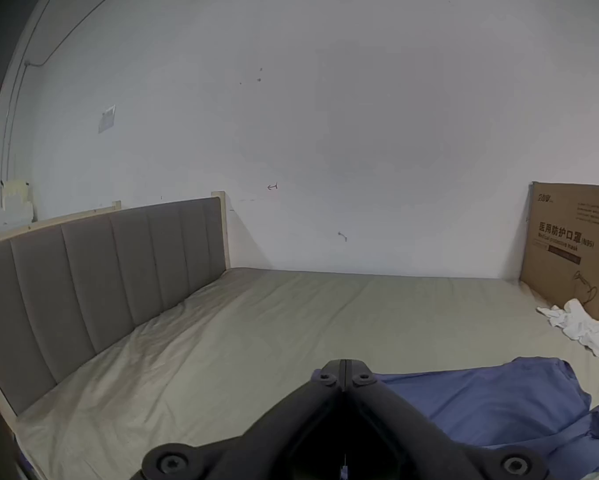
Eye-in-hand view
distance camera the surface at [394, 82]
In centimetres, please. A rough figure will do. -> 92 centimetres.
Distance of the surface at [544, 220] from the lens? In centimetres, please. A rough figure will do. -> 72 centimetres.
Guess how far the surface at [248, 280] is from the lens. In centimetres, please. A rough figure will do. -> 108 centimetres.
For this photo, is the surface at [251, 111] or the surface at [478, 206] closer to the camera? -> The surface at [478, 206].
Let me know the depth of the surface at [468, 154]. In centimetres, please. A rough figure will do. -> 89 centimetres.
Distance of the surface at [248, 280] relative to the surface at [478, 206]? In centimetres, please. A rough figure will do. -> 109 centimetres.
What depth would a depth sensor at the camera report for the surface at [262, 281]? In centimetres, please. A rough figure will do. -> 105 centimetres.
